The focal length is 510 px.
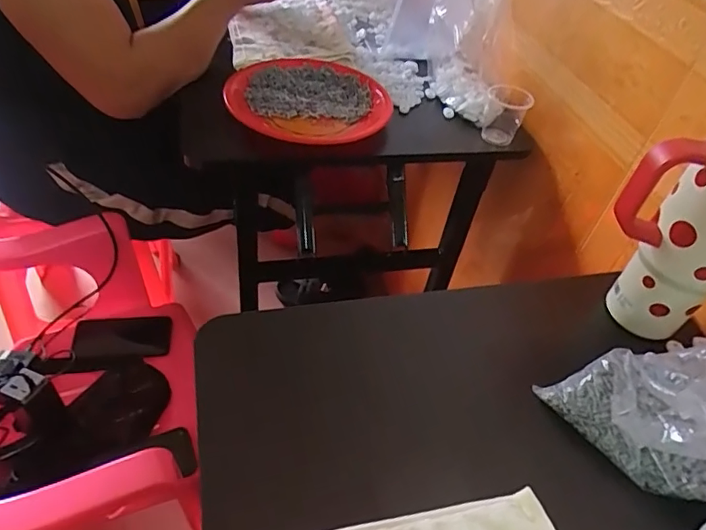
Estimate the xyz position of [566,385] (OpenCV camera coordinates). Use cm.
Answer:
(18.3, 10.3, 44.2)

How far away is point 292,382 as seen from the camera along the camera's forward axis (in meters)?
0.50

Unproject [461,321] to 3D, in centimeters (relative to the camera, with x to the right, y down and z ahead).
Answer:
(10.4, 5.4, 49.4)

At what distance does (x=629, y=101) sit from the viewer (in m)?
0.62

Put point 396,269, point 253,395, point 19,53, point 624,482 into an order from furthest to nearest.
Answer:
point 396,269, point 19,53, point 253,395, point 624,482

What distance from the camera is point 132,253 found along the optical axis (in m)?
1.01

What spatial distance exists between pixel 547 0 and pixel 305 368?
62.6 centimetres

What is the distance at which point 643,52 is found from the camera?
1.956 ft

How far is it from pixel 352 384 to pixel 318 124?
0.40 metres

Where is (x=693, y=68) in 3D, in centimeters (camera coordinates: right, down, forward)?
(35.0, -20.2, 52.8)

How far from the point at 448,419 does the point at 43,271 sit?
1.38 meters

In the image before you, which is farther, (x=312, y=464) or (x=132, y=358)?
(x=132, y=358)

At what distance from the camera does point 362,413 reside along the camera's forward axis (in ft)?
1.72

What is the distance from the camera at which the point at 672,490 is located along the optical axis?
38.5cm

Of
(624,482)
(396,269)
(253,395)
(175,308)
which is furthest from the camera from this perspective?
(175,308)

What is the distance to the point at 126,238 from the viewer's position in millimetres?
990

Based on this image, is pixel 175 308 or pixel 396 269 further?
pixel 175 308

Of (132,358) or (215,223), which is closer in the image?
(132,358)

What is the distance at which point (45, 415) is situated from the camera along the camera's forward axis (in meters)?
0.86

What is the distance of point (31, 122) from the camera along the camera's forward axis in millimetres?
755

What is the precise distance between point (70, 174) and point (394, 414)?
0.67m

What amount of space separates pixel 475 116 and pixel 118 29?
1.742ft

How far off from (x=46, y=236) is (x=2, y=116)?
0.707ft
